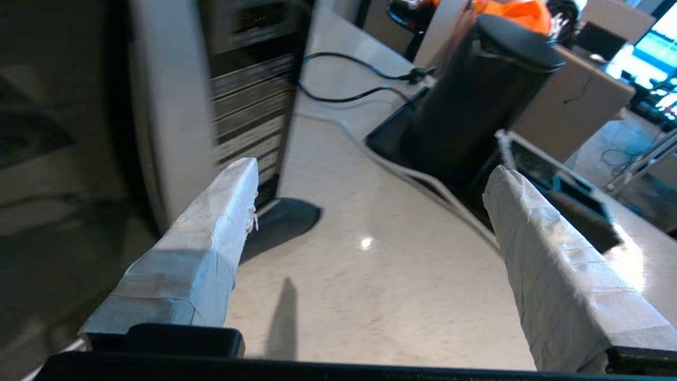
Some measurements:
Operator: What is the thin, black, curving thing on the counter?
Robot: A cable.
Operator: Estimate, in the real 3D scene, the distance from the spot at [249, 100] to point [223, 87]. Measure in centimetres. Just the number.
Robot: 3
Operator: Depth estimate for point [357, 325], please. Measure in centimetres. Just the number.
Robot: 33
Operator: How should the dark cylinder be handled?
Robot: Grip its sides gently and keep it upright.
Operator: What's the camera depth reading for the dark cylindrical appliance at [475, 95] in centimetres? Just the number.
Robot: 41
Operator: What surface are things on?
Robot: They are on a shiny, pale countertop.
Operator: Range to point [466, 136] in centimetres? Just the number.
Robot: 45
